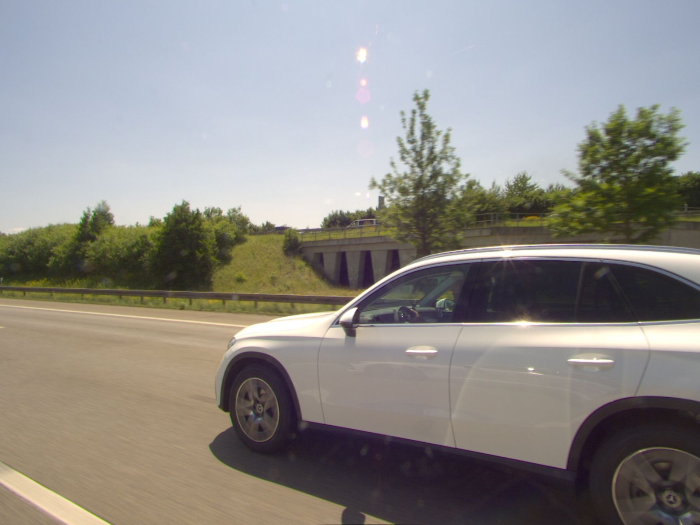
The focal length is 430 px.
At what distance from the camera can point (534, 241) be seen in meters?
33.6

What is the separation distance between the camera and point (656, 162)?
54.3 ft

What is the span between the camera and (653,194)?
16635 mm

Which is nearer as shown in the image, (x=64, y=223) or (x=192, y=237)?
(x=192, y=237)

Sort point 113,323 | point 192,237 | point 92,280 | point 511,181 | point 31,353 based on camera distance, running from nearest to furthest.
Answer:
point 31,353 < point 113,323 < point 192,237 < point 92,280 < point 511,181

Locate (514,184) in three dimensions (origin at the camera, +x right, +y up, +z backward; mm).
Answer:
(22289, 10088, -57492)

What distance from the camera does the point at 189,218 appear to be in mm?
36446

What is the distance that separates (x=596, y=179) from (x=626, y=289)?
60.0ft

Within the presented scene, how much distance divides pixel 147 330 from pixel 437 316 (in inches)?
424

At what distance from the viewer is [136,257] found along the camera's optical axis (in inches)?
1571

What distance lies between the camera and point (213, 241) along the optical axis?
37.5 meters

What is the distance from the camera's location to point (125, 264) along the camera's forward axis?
134 ft

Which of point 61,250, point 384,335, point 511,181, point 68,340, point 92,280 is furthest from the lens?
point 511,181

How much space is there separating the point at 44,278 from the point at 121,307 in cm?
3816

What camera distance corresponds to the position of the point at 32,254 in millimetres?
51020

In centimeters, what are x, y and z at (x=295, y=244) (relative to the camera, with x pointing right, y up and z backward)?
(-598, 188, -4793)

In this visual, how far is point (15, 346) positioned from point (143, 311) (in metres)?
9.09

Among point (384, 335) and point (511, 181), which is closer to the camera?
point (384, 335)

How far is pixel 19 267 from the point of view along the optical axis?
180 feet

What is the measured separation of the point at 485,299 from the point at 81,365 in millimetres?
7301

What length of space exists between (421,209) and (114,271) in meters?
34.0

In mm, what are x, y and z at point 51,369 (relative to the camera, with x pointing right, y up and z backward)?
(-4830, -1668, -7145)

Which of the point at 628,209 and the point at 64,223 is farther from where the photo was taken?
the point at 64,223
